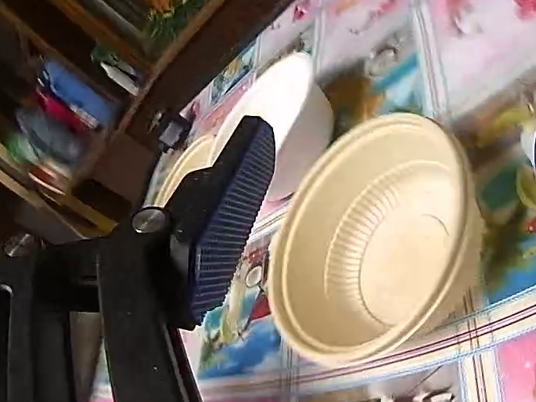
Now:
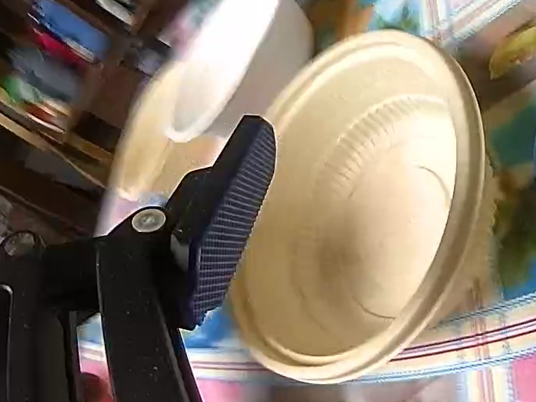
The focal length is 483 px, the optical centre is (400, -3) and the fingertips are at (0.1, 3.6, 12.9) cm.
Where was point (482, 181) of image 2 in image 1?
[471, 219]
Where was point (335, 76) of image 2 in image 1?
[357, 149]
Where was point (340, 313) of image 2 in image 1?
[363, 327]
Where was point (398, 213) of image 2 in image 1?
[407, 248]
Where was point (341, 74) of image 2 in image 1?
[362, 148]
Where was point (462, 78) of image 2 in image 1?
[458, 146]
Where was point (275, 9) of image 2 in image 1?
[306, 95]
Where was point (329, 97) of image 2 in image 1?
[352, 166]
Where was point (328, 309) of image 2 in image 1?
[353, 324]
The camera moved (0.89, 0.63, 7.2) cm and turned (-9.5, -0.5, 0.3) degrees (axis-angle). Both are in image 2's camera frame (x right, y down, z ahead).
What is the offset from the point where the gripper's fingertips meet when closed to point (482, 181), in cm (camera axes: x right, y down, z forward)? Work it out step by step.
Match in image 1: (471, 219)
Lens distortion: too large to triangulate
Depth ~ 13.1 cm
Right of the camera ~ 2.4 cm
Down from the camera ~ 5.3 cm
From the fingertips = (right, down, depth) - fingertips = (2.4, 5.3, 13.1) - (0.1, 3.6, 12.9) = (2.3, 1.7, 0.2) cm
If I closed now, would that point be between the fingertips? maybe
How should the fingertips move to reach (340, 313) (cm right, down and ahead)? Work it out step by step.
Match in image 1: (363, 327)
Lens distortion: too large to triangulate
Depth ~ 17.5 cm
Right of the camera ~ -2.6 cm
Down from the camera ~ 13.6 cm
From the fingertips = (right, down, depth) - fingertips = (-2.6, 13.6, 17.5) - (0.1, 3.6, 12.9) = (-2.7, 10.0, 4.6) cm
If I closed now, would that point be between the fingertips? no
